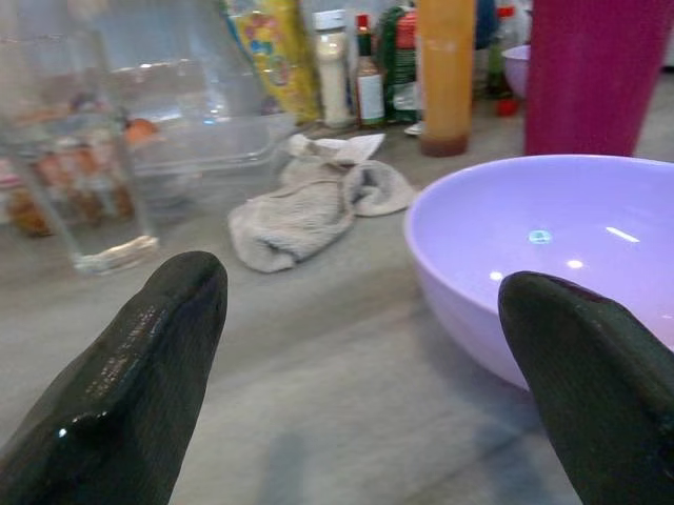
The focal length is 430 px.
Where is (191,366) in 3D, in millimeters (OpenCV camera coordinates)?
(-27, 21, 77)

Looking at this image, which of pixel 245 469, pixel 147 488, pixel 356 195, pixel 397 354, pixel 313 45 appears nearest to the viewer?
pixel 147 488

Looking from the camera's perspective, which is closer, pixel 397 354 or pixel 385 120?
pixel 397 354

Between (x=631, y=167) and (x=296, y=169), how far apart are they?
23.1 centimetres

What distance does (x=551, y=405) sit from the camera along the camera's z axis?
0.08 m

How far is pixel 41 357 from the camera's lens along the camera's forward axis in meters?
0.23

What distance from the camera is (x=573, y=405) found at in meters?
0.07

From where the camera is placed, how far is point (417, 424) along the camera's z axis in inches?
6.58

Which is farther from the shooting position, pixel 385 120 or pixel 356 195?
pixel 385 120

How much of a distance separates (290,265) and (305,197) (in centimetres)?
6.3

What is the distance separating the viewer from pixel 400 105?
0.53 metres

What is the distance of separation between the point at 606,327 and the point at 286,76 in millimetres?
523

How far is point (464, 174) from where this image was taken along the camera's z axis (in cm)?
21.1

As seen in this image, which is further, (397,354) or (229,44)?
(229,44)

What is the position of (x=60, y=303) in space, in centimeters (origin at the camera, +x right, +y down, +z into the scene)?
(-17.6, 3.3, 26.5)

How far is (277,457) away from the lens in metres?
0.16

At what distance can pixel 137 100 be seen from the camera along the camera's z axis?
0.48 m

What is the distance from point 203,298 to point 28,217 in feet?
1.15

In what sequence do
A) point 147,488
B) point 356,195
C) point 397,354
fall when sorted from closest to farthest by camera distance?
point 147,488 → point 397,354 → point 356,195

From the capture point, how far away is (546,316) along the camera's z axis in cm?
8.2

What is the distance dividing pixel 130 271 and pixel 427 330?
20.2 cm

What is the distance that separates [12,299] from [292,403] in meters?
0.22

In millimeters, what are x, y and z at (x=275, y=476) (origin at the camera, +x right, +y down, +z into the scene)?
(-25, 82, 155)
